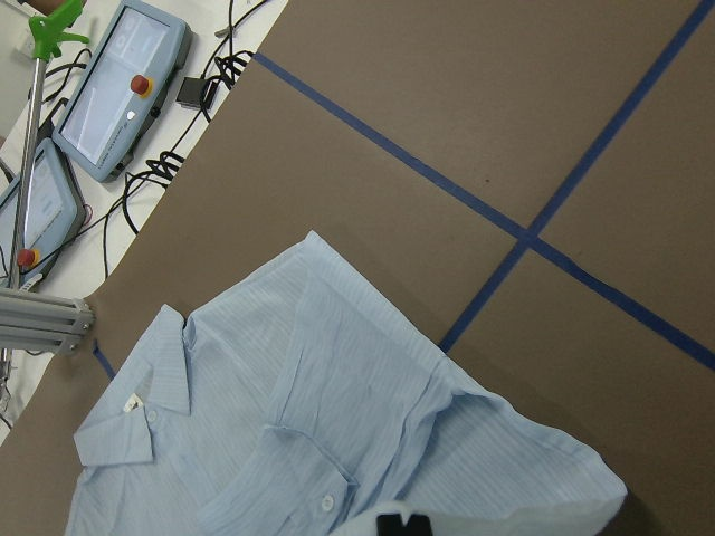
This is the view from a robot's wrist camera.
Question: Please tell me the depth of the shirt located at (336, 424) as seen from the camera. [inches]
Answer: 17 inches

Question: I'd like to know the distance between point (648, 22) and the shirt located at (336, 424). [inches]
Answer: 16 inches

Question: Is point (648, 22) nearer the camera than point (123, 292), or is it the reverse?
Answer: Point (648, 22)

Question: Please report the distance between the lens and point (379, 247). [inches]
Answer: 18 inches

